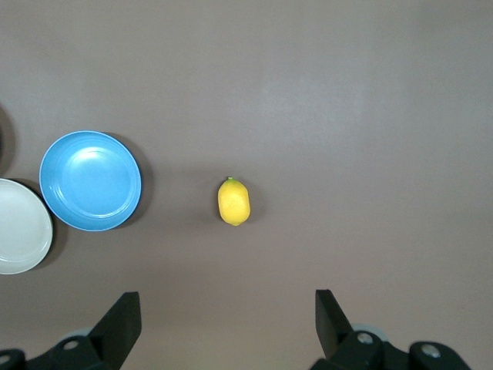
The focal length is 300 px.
**Please provide the camera-relative position of the lemon as an (x, y, z) triple in cm, using the convention x right, y down, z forward.**
[-2.4, 2.7, 54.4]

